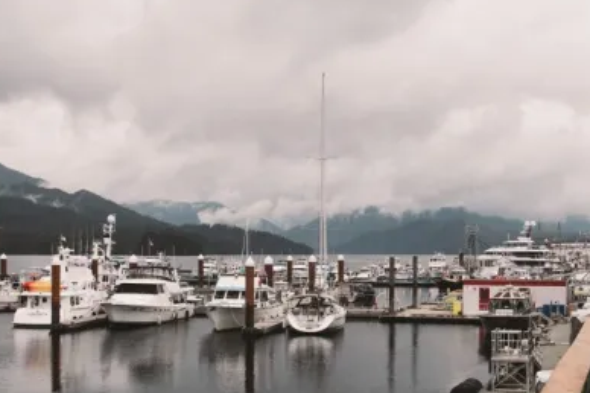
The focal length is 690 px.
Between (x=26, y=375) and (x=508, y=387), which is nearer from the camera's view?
(x=508, y=387)

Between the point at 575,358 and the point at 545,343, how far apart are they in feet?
90.8

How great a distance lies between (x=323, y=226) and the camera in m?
54.9

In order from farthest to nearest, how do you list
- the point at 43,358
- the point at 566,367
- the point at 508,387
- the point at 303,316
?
1. the point at 303,316
2. the point at 43,358
3. the point at 508,387
4. the point at 566,367

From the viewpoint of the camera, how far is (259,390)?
3080 cm

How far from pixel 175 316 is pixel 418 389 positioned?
28.6 meters

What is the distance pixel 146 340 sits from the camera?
46.3m

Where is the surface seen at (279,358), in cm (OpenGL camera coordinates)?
(-91, -930, -3951)

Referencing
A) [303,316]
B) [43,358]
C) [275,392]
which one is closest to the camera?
[275,392]

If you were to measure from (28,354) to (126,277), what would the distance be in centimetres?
1830

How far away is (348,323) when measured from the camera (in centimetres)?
5616

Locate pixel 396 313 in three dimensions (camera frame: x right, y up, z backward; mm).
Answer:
(8515, -9798, -57745)

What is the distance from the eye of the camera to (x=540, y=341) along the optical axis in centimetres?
3030

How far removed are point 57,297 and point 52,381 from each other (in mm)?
17101

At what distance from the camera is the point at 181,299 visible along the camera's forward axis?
60271mm

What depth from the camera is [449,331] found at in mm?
51122

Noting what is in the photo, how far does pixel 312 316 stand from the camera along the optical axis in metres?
48.6

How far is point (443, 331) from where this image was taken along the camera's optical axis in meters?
51.2

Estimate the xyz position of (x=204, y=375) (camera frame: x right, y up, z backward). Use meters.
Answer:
(-4.49, -8.90, -34.36)

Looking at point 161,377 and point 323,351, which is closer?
point 161,377

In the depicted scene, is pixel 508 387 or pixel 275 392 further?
pixel 275 392

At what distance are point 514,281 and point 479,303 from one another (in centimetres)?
392

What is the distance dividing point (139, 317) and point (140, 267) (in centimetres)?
929
